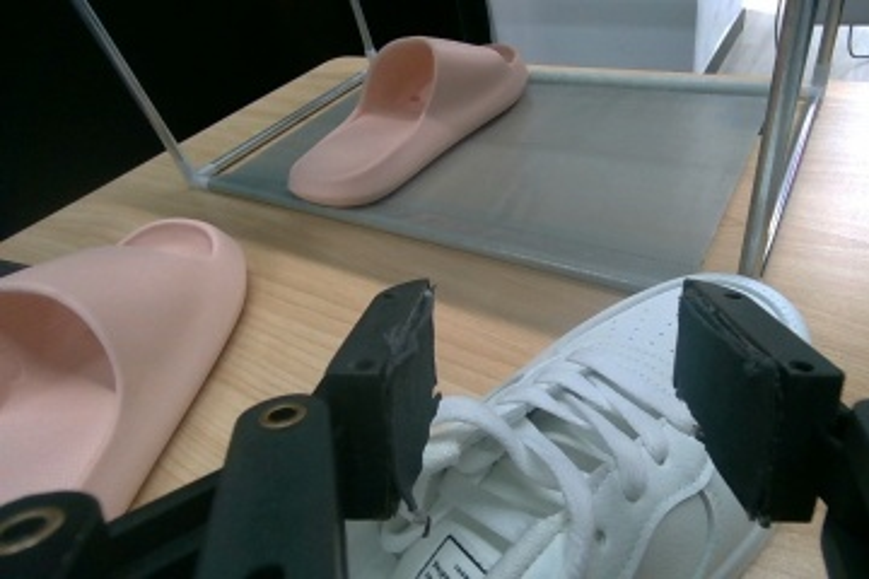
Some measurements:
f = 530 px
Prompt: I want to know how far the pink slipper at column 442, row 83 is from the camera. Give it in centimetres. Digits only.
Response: 41.3

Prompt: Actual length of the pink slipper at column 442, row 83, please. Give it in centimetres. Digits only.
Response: 20.6

